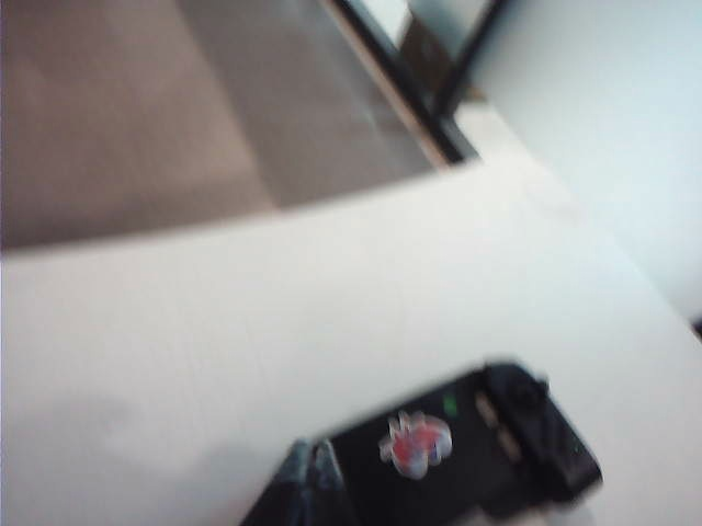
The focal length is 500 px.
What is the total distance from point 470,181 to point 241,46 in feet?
5.30

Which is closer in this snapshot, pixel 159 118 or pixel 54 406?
pixel 54 406

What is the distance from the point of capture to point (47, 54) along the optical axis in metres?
1.54

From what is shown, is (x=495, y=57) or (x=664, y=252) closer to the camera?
(x=664, y=252)

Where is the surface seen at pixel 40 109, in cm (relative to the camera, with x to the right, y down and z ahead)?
(-89.9, -43.7, 140.2)

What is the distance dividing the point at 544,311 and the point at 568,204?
0.17 metres

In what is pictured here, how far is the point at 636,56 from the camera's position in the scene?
1208mm

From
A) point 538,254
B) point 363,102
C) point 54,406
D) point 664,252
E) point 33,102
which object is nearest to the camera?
point 54,406

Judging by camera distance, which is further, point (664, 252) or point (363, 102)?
point (363, 102)

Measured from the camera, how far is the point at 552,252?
520 millimetres

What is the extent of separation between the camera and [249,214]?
142.1 cm

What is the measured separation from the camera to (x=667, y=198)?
47.35 inches

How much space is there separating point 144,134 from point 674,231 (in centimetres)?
144.7

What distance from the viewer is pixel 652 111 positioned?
1197 mm

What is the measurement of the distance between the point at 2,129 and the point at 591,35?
1570 millimetres

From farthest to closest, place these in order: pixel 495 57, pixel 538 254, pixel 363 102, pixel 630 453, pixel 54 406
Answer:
1. pixel 363 102
2. pixel 495 57
3. pixel 538 254
4. pixel 630 453
5. pixel 54 406

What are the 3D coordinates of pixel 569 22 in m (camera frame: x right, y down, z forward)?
(0.566, -0.654, 1.352)

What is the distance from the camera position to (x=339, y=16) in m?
2.23

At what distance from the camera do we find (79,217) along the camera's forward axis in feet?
4.08

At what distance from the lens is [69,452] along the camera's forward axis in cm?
28.1

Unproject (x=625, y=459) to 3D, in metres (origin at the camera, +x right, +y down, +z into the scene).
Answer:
(0.212, 0.156, 0.399)

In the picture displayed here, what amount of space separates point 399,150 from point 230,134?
23.47 inches

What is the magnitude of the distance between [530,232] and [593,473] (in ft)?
0.86
